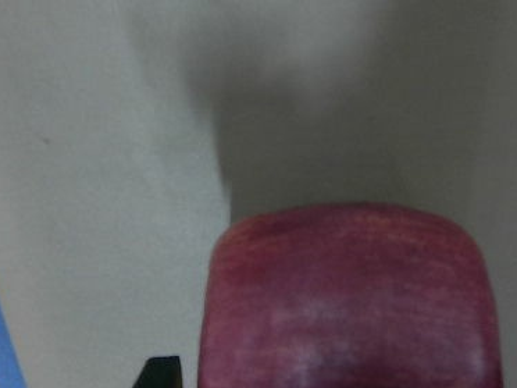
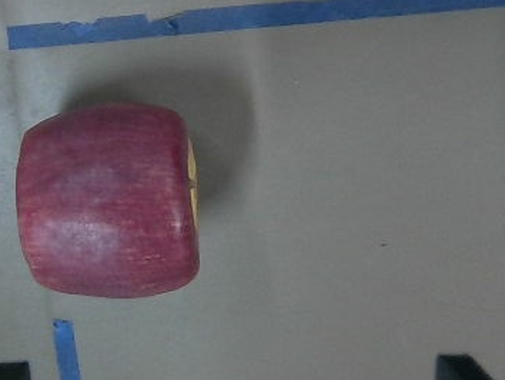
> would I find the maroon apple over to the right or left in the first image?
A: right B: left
A
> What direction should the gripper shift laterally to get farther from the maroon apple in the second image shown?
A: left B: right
B
